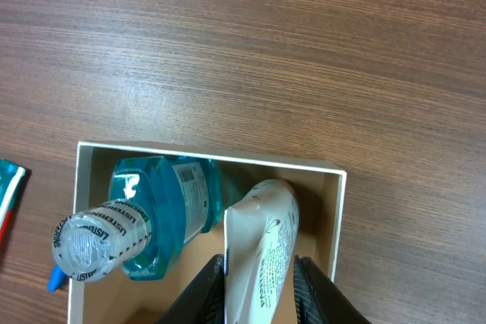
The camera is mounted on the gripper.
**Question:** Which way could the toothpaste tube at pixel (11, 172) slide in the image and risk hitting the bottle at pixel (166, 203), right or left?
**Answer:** right

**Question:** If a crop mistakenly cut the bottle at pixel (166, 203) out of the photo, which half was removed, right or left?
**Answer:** left

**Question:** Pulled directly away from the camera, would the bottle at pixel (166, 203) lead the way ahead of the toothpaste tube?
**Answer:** no

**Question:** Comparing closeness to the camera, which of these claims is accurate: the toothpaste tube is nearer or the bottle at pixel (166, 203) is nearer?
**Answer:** the bottle is nearer

